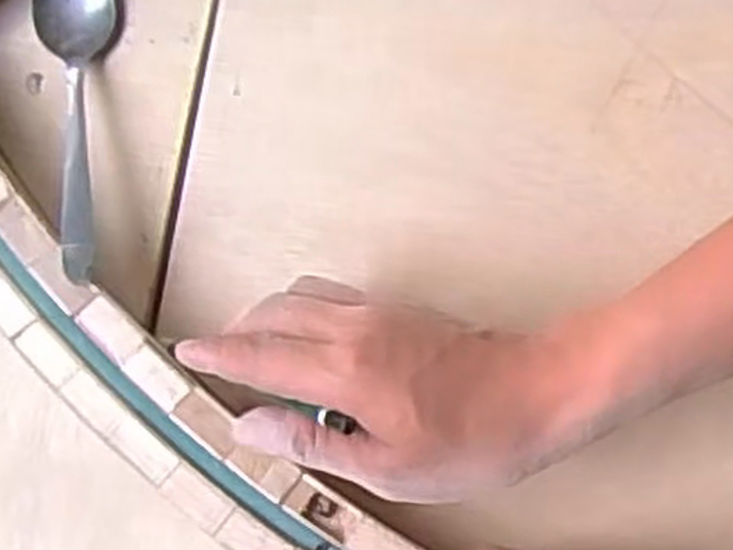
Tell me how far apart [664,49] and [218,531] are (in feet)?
1.024

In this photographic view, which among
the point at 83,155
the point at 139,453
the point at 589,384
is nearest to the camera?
the point at 589,384

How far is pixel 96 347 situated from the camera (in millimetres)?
460

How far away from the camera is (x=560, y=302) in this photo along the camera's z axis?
48.8 cm

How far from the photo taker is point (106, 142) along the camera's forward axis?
0.516 m

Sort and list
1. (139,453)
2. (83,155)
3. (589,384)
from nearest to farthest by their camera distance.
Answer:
1. (589,384)
2. (139,453)
3. (83,155)

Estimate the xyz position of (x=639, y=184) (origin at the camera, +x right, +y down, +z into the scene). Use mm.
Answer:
(131, -43, 499)

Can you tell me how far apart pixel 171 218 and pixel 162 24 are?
10.2cm

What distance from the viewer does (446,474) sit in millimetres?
393

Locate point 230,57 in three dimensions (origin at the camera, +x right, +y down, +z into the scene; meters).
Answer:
(-0.067, -0.108, 0.530)

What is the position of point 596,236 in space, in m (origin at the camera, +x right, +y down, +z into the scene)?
(0.109, -0.018, 0.494)

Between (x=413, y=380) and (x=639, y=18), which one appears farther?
(x=639, y=18)

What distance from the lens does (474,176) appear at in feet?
1.656

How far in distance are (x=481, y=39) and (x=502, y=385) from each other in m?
0.210

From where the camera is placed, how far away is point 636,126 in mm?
507

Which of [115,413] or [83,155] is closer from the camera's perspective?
[115,413]

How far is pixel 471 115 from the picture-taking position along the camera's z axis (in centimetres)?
51.4

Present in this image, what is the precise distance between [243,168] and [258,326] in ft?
0.353

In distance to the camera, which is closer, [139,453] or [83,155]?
[139,453]

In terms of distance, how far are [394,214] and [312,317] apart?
99 mm

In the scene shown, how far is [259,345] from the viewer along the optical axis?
41.8cm

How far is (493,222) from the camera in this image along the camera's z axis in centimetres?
49.9

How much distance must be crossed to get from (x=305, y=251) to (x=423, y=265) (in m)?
0.057
